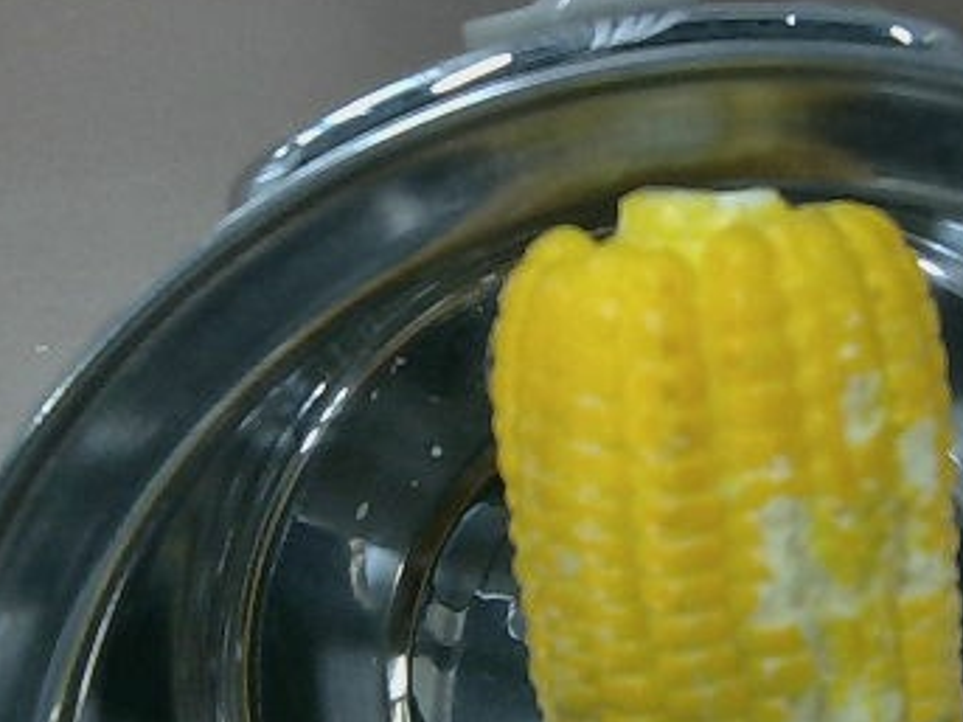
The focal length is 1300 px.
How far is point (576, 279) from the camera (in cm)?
14.7
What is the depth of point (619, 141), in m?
0.175
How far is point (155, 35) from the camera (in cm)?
29.0
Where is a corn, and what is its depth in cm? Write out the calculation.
Position in the image: (717, 377)
Opposite edges: (529, 616), (955, 594)
Span in pixels = √((955 - 529)² + (616 - 594)²) = 427 px
Physical span ≈ 5.1 cm
Depth = focal length · physical span / span in pixels = 1300 · 5.1 / 427 = 15.5 cm
